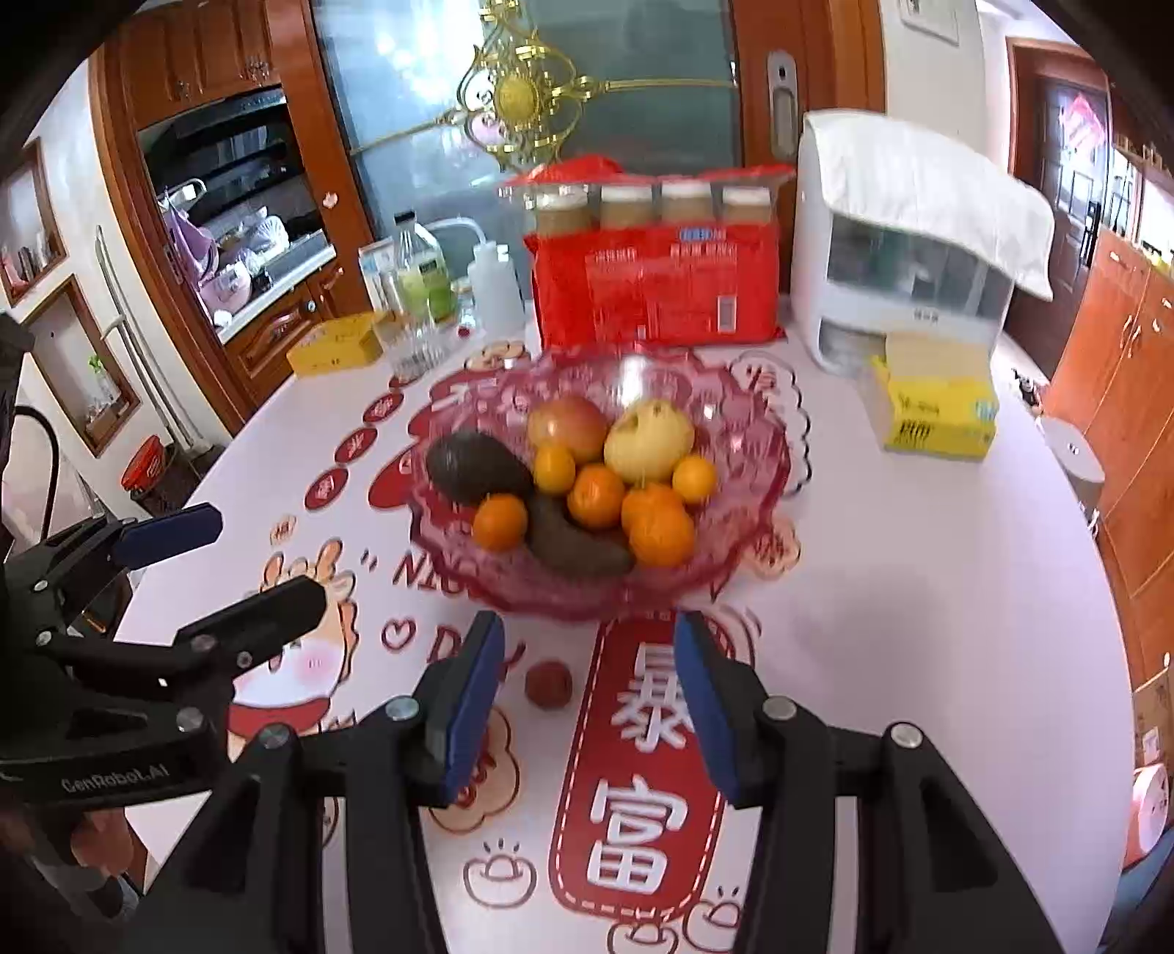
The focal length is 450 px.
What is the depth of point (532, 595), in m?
0.244
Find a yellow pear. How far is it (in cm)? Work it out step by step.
Position in the image: (648, 441)
Opposite edges: (620, 476), (676, 408)
Span in pixels = √((676 − 620)² + (476 − 408)²) = 88 px
True span ≈ 6.5 cm
Distance from the camera = focal length × true span / span in pixels = 450 × 6.5 / 88 = 33.2 cm
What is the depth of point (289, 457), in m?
0.477
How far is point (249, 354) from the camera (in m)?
1.110
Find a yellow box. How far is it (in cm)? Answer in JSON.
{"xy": [334, 353], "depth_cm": 58.3}
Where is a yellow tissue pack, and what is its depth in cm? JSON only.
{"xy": [936, 412], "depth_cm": 31.8}
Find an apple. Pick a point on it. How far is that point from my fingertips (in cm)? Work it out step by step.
Where the fingertips would meet: pixel (592, 628), depth ≈ 12.9 cm
Apple: pixel (567, 426), depth ≈ 33.9 cm
Forward = object depth − fingertip depth = 33.9 − 12.9 = 21.0 cm
Right of the fingertips ≈ -1.7 cm
Down from the fingertips ≈ -9.7 cm
Distance = √(forward² + right² + down²) = √(21.0² + (-1.7)² + (-9.7)²) = 23.2 cm
